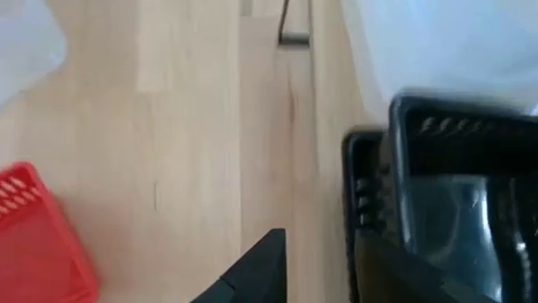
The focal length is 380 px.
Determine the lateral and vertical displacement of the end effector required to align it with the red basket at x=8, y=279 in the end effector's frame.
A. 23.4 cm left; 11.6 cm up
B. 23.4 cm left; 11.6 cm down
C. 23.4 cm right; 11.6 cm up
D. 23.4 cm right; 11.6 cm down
B
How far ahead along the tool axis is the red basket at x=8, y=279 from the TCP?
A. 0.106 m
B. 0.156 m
B
